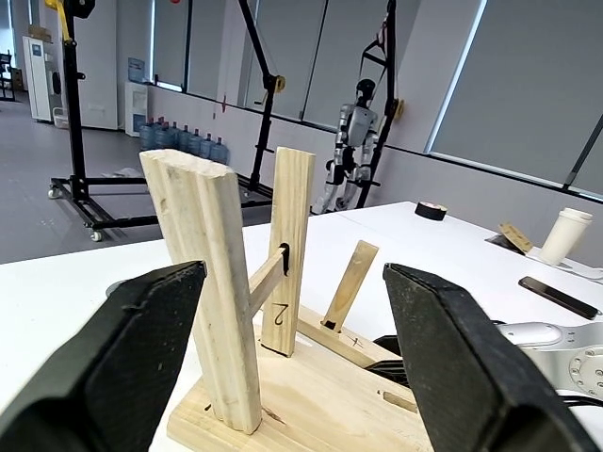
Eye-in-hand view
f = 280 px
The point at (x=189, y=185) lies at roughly 11.5 cm from the camera.
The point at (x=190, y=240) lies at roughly 13.0 cm from the camera.
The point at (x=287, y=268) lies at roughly 25.2 cm from the camera.
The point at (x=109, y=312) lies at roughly 6.3 cm from the camera.
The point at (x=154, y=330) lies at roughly 7.0 cm from the camera.
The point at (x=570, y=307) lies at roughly 68.0 cm from the camera.
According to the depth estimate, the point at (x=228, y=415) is 21.5 cm from the camera.
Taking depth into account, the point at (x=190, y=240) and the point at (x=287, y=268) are 13.0 cm apart.
